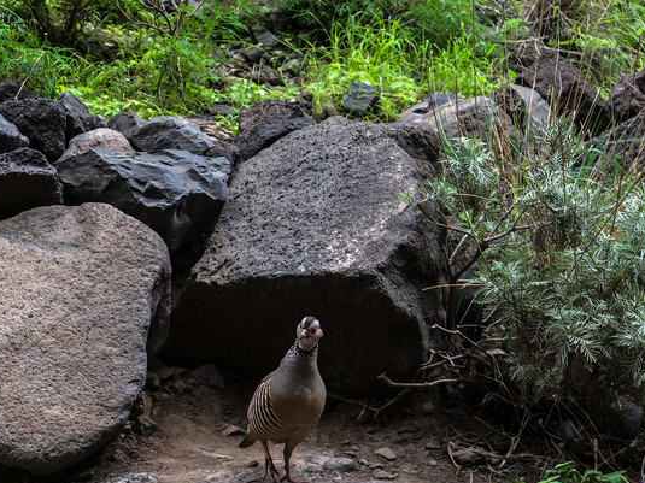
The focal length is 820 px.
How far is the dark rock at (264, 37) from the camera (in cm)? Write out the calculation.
Edges: (251, 26), (277, 45)
Real size ≈ 29.4 cm
Size in pixels = √((277 − 251)² + (45 − 26)²) = 32 px
Depth = focal length × real size / size in pixels = 820 × 29.4 / 32 = 753.4 cm
